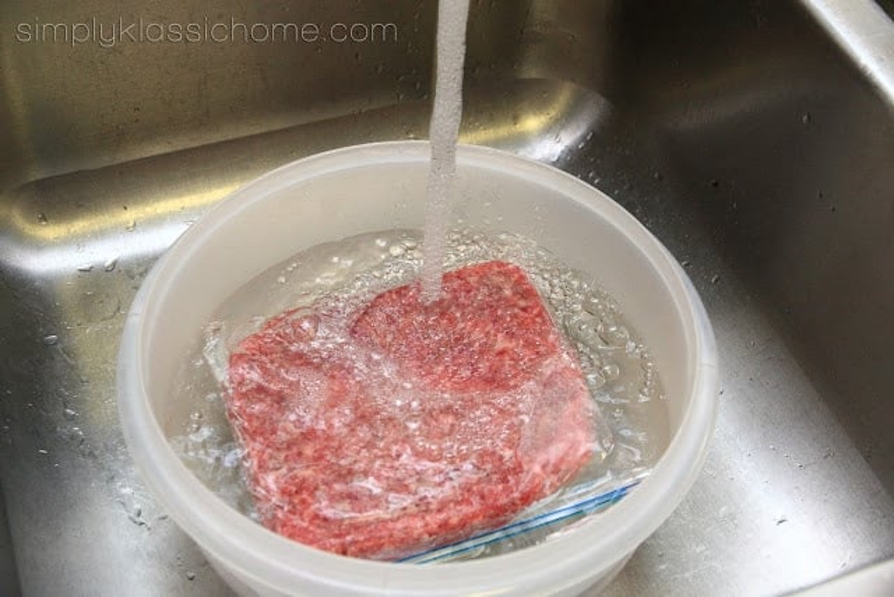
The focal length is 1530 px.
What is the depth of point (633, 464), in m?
0.698
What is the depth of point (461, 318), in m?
0.731
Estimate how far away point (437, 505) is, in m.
0.656
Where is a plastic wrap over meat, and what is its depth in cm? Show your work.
Position in the image: (408, 415)
Edge pixels: (243, 446), (581, 379)
Span in the image = sqrt((581 - 243)**2 + (446 - 379)**2) = 345 px
Real span ~ 15.5 cm
Depth = focal length * real span / span in the image = 1530 * 15.5 / 345 = 68.7 cm
